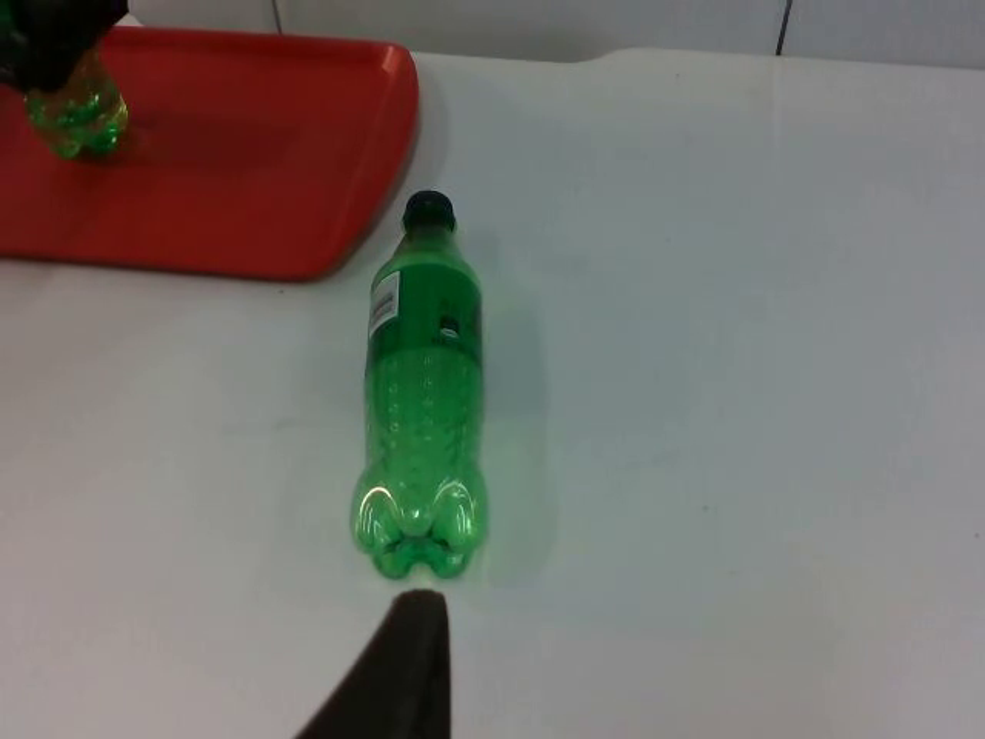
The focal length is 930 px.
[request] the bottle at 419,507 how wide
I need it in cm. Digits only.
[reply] 5.7
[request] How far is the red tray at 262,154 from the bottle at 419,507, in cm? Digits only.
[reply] 34.4
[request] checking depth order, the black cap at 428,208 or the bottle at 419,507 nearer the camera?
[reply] bottle
